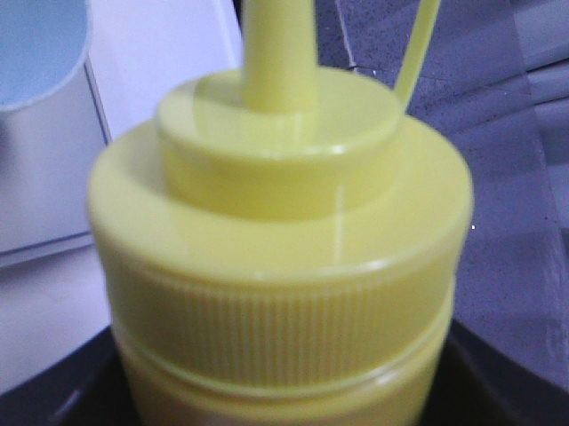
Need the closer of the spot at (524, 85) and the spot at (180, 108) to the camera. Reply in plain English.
The spot at (180, 108) is closest.
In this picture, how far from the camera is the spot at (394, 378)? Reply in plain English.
2.6 inches from the camera.
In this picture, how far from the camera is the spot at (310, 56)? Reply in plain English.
2.5 inches from the camera.
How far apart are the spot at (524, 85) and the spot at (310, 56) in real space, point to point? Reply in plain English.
It's about 32.4 inches.
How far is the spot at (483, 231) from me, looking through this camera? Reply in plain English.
The depth is 17.8 inches.
